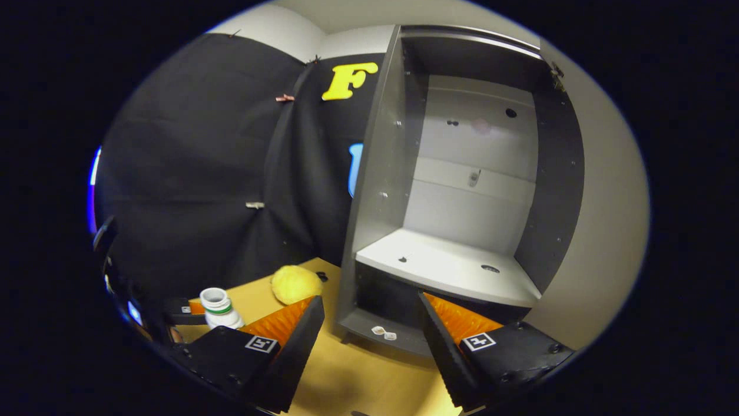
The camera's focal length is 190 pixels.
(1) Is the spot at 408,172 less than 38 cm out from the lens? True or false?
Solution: False.
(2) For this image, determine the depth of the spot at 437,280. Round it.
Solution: 26 cm.
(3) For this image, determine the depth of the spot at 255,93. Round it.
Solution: 70 cm.
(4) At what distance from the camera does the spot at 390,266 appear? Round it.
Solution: 29 cm.
